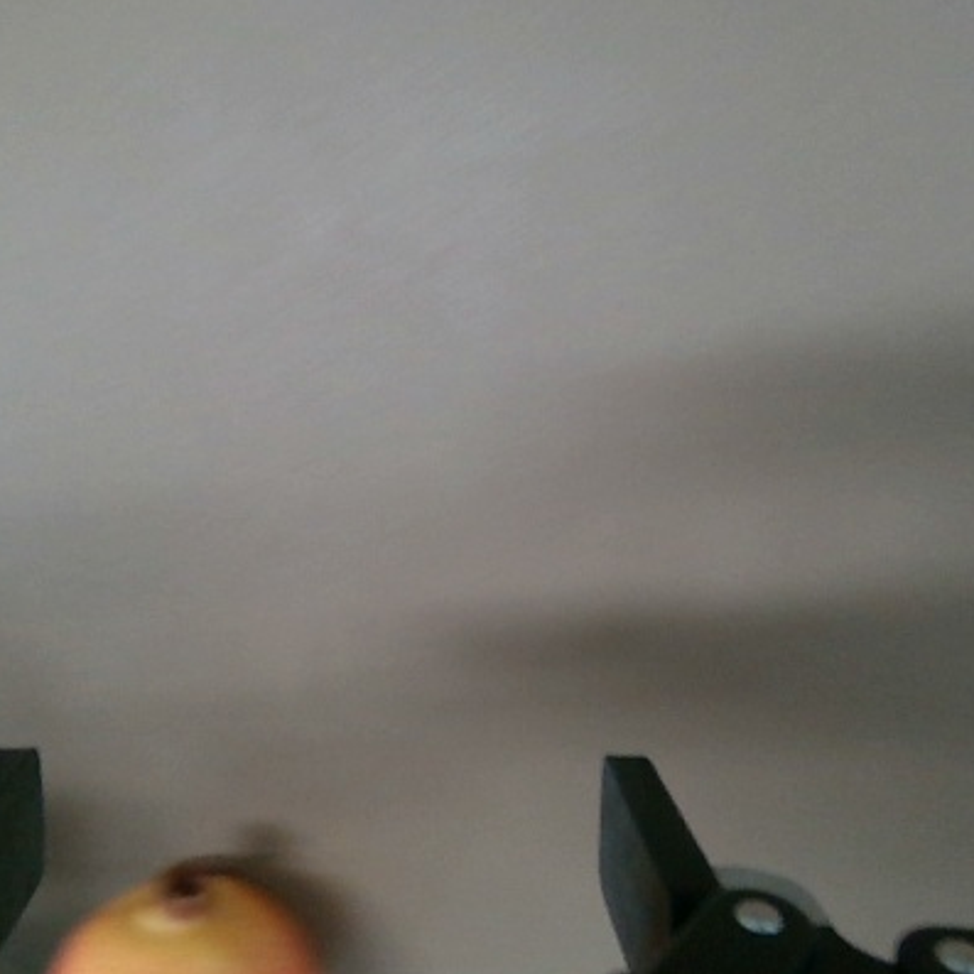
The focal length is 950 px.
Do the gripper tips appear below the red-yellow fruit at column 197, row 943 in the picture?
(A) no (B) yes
A
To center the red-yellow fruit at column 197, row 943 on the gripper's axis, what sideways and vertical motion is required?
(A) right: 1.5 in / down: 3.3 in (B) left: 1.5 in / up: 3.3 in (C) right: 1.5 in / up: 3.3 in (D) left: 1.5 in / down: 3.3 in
D
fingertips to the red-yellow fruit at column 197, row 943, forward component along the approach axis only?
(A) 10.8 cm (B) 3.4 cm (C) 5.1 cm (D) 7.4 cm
D
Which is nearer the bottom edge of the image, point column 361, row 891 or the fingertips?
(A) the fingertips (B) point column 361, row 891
B
